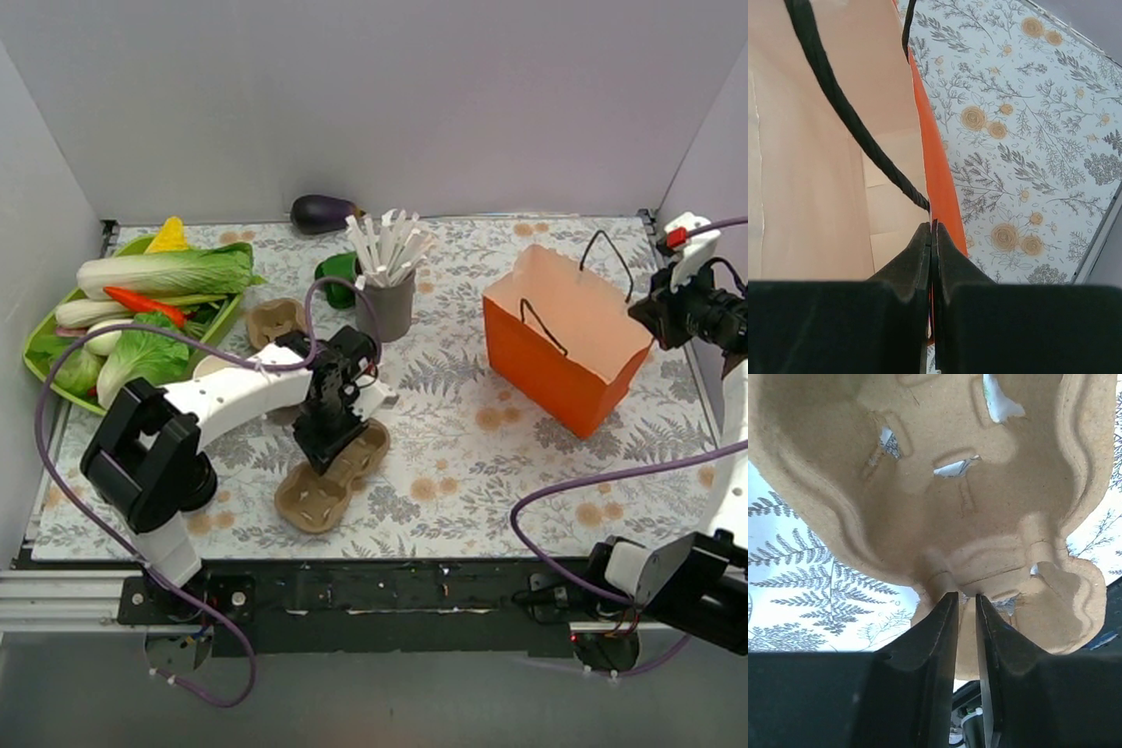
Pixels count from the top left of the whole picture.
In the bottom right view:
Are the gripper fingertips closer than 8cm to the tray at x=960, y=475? Yep.
